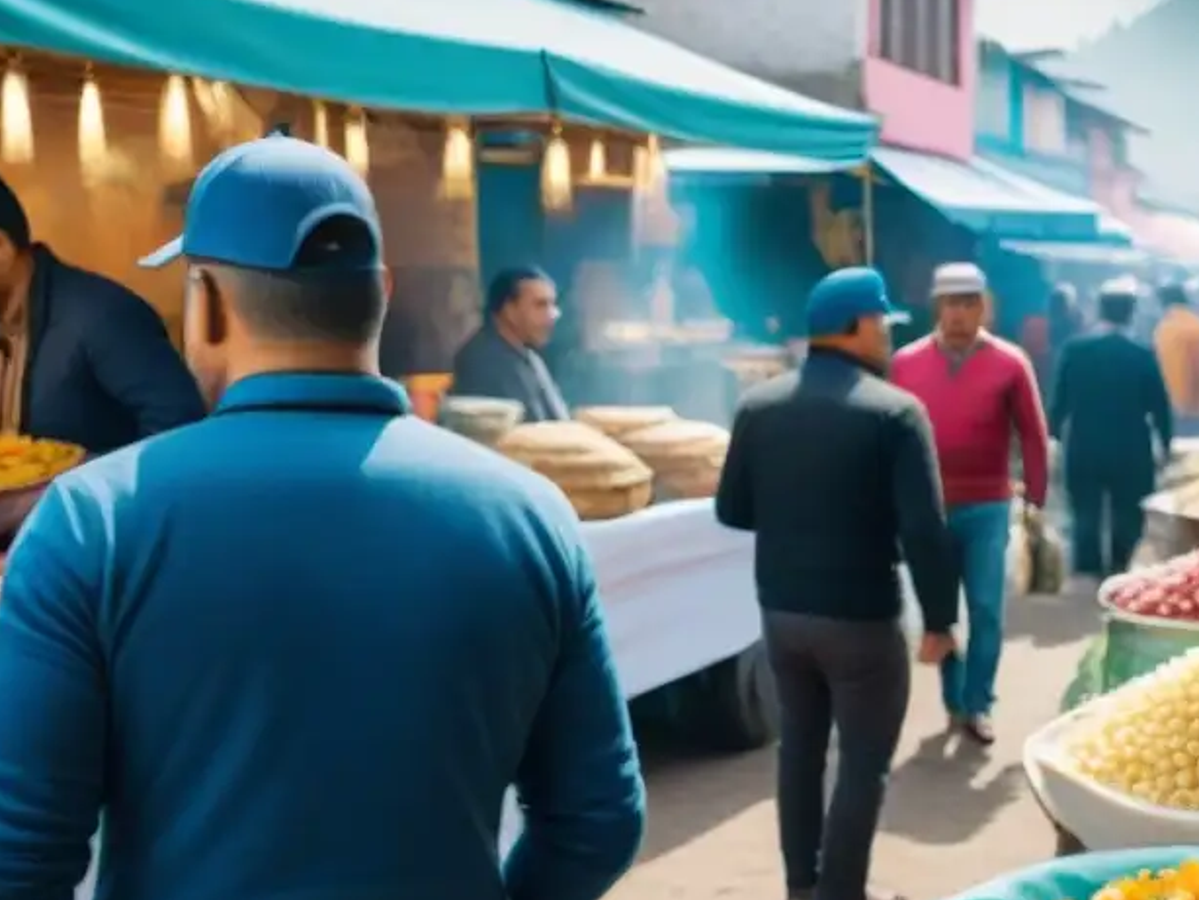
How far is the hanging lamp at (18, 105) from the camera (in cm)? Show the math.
Edge pixels: (13, 59), (16, 165)
Real span ≈ 34.1 cm
Apparent span = √((16 − 13)² + (165 − 59)²) = 106 px
Focal length ≈ 1730 px
Distance from the camera = focal length × real span ÷ apparent span = 1730 × 34.1 ÷ 106 = 556.5 cm
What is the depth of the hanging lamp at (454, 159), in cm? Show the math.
Edge pixels: (457, 117), (456, 201)
Real span ≈ 39.8 cm
Apparent span = √((457 − 456)² + (201 − 117)²) = 84 px
Distance from the camera = focal length × real span ÷ apparent span = 1730 × 39.8 ÷ 84 = 819.7 cm
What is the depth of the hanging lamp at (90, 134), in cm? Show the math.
Edge pixels: (86, 73), (95, 181)
Real span ≈ 35.6 cm
Apparent span = √((95 − 86)² + (181 − 73)²) = 108 px
Distance from the camera = focal length × real span ÷ apparent span = 1730 × 35.6 ÷ 108 = 570.3 cm
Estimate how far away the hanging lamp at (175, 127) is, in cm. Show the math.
Edge pixels: (172, 74), (178, 168)
Real span ≈ 32.8 cm
Apparent span = √((178 − 172)² + (168 − 74)²) = 94 px
Distance from the camera = focal length × real span ÷ apparent span = 1730 × 32.8 ÷ 94 = 603.7 cm
